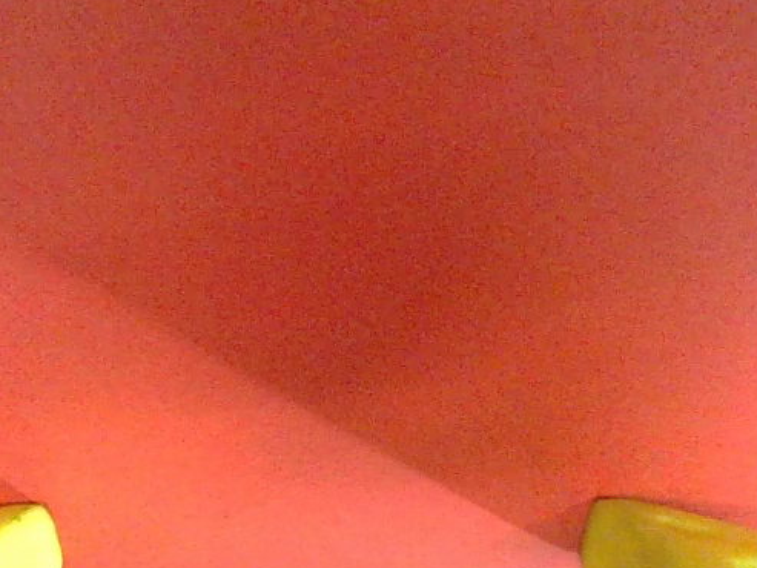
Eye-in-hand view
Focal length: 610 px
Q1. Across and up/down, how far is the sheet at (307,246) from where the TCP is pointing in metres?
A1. left by 0.002 and up by 0.048

